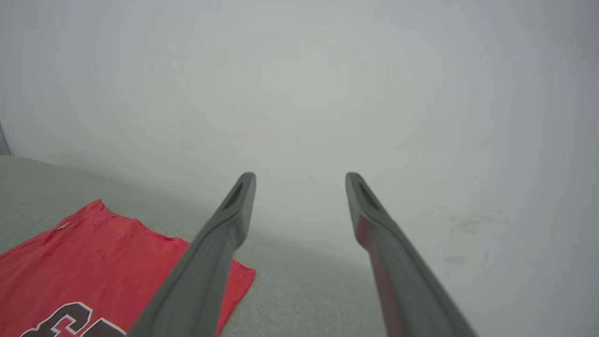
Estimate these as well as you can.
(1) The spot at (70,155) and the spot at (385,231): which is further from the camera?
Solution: The spot at (70,155).
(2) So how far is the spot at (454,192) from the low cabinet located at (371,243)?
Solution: This image doesn't seem to have a low cabinet in it.
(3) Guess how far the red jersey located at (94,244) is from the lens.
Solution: 0.350 m.
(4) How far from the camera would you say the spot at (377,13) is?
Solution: 0.363 m.
